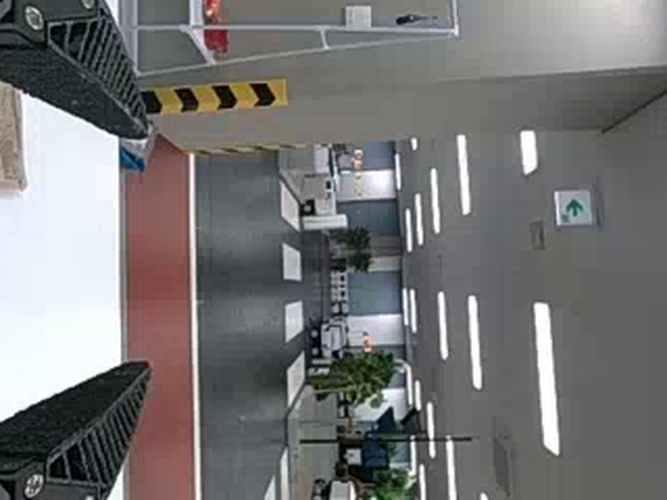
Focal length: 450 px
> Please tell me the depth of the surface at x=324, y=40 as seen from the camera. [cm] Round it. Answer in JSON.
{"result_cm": 194}
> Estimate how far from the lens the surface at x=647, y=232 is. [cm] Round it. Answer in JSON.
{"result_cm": 247}
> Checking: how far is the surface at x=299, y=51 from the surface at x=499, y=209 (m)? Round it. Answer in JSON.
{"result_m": 3.59}
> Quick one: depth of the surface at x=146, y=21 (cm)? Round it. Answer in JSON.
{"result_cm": 222}
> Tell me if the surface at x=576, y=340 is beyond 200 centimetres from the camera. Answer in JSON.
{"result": true}
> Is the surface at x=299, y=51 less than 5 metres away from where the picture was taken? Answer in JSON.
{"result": true}
